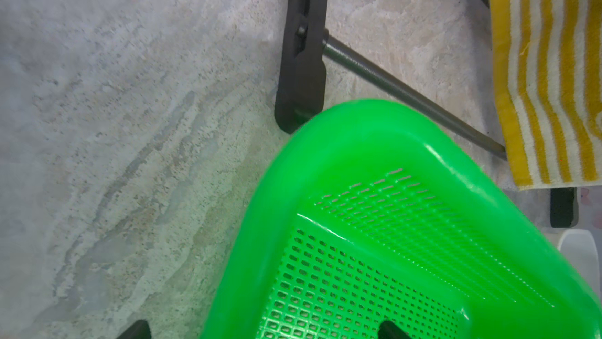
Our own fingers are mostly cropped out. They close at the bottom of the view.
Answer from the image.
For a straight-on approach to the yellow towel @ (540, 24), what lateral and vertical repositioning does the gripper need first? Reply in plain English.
29.8 cm to the right and 13.3 cm up, then it's aligned.
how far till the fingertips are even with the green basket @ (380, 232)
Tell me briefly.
Around 8.3 cm to go.
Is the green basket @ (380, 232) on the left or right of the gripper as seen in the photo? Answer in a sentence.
I'm going with right.
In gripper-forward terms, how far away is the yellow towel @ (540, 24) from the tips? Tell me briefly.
24.4 cm more.
